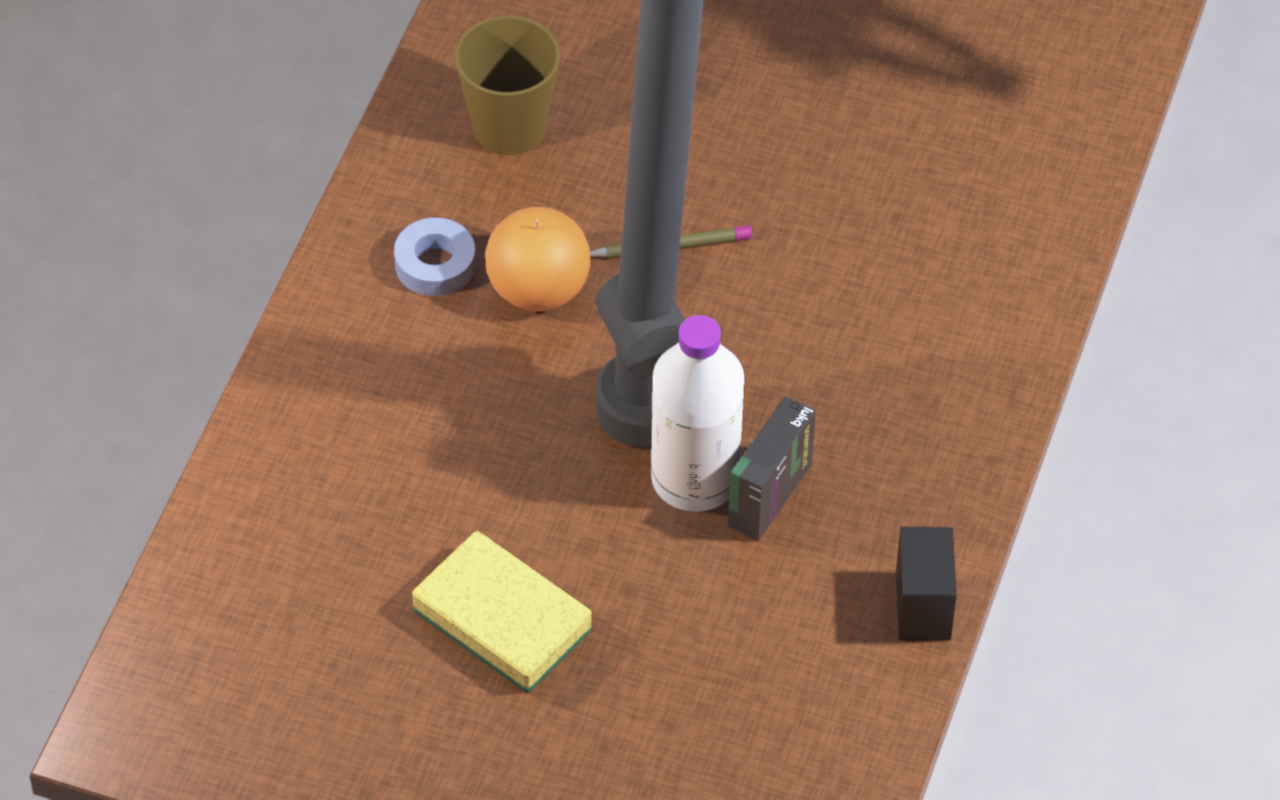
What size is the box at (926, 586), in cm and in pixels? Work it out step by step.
Actual size ≈ 8.3 cm
Edges: (926, 527), (926, 639)
Size in the image = 639 - 527 = 112 px
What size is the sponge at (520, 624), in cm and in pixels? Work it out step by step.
Actual size ≈ 11.8 cm
Edges: (439, 566), (565, 656)
Size in the image = √((565 - 439)² + (656 - 566)²) = 155 px
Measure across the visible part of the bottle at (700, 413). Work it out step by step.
Actual size ≈ 6.6 cm
Edges: (652, 412), (741, 414)
Size in the image = √((741 - 652)² + (414 - 412)²) = 89 px
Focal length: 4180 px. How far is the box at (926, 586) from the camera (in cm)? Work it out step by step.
Distance = focal length · actual size / size in the image = 4180 · 8.3 / 112 = 309.8 cm
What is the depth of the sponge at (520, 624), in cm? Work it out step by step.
Distance = focal length · actual size / size in the image = 4180 · 11.8 / 155 = 318.2 cm
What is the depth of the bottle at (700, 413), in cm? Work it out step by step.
Distance = focal length · actual size / size in the image = 4180 · 6.6 / 89 = 310.0 cm
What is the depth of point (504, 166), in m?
3.358
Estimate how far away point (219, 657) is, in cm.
307.9
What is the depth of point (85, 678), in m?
3.067
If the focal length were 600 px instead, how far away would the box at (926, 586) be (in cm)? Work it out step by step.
Distance = focal length · actual size / size in the image = 600 · 8.3 / 112 = 44.5 cm
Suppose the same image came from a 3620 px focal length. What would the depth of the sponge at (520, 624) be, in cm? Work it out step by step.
Distance = focal length · actual size / size in the image = 3620 · 11.8 / 155 = 275.6 cm
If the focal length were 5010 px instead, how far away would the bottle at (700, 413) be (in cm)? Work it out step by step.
Distance = focal length · actual size / size in the image = 5010 · 6.6 / 89 = 371.5 cm
